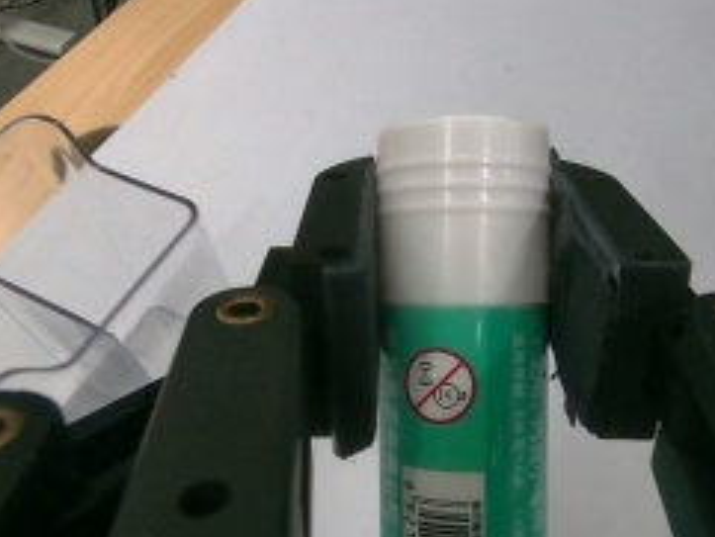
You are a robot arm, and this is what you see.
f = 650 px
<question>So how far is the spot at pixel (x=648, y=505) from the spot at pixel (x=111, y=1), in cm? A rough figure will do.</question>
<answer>189 centimeters</answer>
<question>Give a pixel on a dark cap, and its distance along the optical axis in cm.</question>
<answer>not found</answer>
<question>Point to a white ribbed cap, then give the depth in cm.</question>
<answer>(x=464, y=221), 9 centimeters</answer>
